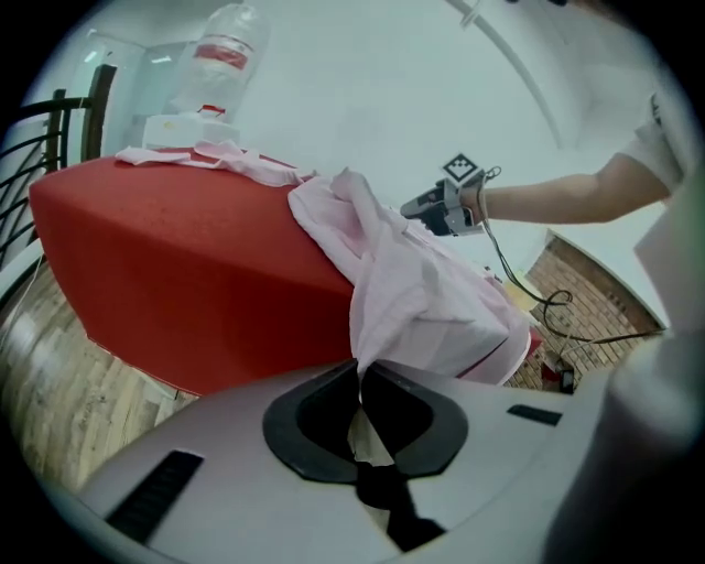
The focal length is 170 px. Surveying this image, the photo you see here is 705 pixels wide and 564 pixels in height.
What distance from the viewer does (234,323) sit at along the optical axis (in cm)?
10.0

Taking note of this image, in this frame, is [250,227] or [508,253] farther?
[508,253]

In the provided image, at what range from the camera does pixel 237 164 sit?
204mm

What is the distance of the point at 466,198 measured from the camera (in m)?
0.258

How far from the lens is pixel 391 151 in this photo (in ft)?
2.210

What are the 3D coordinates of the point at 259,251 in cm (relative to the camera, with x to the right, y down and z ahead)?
(-6.4, -1.9, 10.0)

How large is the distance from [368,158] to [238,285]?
0.842 metres

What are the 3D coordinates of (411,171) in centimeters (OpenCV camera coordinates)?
(28.5, -55.9, 74.1)

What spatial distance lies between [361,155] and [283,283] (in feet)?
2.709

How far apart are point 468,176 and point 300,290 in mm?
343

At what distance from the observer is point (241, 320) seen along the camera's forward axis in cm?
10.0

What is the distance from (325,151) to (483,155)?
90.0cm

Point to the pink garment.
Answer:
[419,299]

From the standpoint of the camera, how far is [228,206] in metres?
0.123

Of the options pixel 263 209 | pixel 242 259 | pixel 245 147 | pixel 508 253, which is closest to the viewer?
pixel 242 259

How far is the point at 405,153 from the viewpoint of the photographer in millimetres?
686

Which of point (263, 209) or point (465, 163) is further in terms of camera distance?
point (465, 163)

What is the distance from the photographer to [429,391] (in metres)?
0.063
